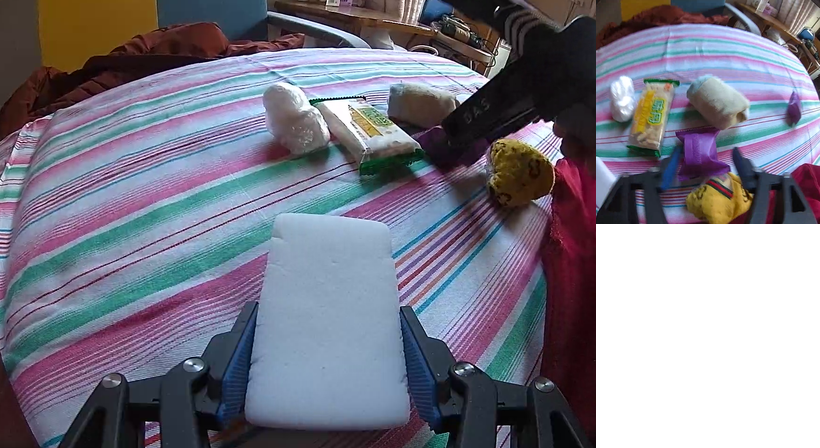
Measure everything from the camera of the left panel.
the white sponge at pixel <329, 320> physical width (centimeters): 5.4
the white sponge at pixel <329, 320> camera distance (centimeters): 10.4
